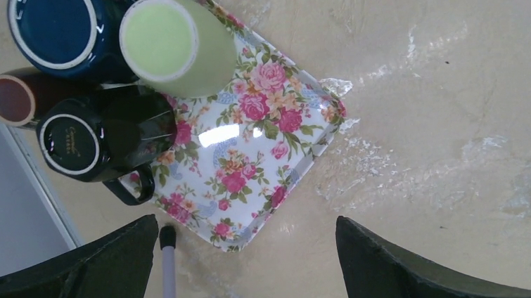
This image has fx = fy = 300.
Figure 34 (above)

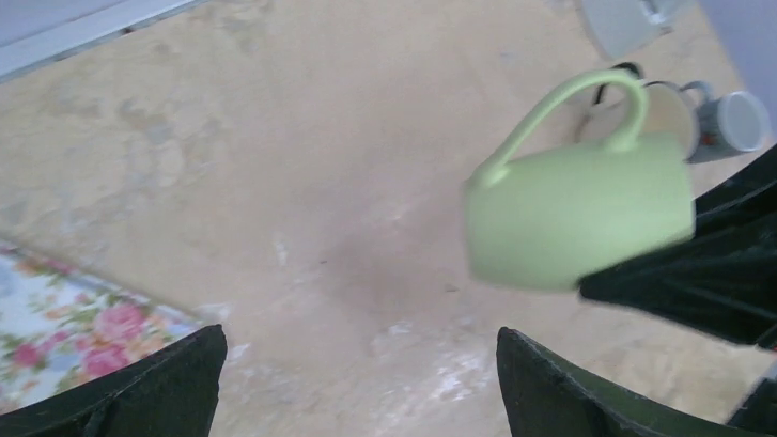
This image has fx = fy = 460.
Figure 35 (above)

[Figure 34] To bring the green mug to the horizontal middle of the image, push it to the right.
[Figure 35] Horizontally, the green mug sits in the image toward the right.
